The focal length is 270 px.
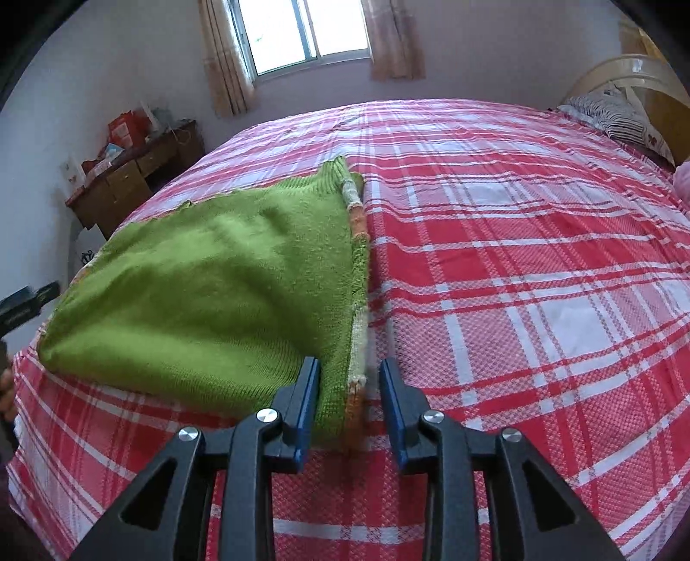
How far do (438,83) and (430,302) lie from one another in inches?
81.61

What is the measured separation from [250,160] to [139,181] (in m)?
1.411

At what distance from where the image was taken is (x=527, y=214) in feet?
0.640

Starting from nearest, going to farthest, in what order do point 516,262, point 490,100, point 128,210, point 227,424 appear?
point 227,424 < point 516,262 < point 128,210 < point 490,100

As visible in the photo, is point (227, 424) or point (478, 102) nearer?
point (227, 424)

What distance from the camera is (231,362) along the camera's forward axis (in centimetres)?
12.9

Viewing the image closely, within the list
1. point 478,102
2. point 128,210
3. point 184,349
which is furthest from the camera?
point 128,210

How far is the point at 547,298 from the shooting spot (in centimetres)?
13.2

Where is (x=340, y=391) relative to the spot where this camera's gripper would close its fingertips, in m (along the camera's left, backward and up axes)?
(0.004, 0.031, 0.000)

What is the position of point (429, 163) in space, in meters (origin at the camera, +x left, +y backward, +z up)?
(-0.103, -0.296, 0.170)

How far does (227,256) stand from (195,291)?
0.034 m

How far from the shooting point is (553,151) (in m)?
0.307

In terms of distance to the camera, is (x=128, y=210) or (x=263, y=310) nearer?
(x=263, y=310)

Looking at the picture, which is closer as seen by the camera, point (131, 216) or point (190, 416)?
point (190, 416)

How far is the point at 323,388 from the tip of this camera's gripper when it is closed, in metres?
0.027

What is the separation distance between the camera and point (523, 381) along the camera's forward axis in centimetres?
10.1

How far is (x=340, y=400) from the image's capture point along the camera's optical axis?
97 mm

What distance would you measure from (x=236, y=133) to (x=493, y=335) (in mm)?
2372

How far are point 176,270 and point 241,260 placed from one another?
6.5 centimetres

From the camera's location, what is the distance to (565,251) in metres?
0.156

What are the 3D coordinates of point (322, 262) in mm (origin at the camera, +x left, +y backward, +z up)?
(15, -155, 21)

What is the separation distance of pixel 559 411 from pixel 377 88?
2118mm

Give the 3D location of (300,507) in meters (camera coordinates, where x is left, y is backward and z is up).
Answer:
(0.019, -0.082, -0.085)

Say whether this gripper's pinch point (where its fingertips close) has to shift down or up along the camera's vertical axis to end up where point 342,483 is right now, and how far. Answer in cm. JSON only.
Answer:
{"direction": "down", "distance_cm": 3.8}

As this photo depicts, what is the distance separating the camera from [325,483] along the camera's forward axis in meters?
0.089

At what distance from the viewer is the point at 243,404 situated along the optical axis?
0.366 ft

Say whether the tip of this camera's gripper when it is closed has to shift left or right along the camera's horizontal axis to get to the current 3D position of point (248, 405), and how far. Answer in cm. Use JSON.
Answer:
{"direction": "left", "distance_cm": 4.7}
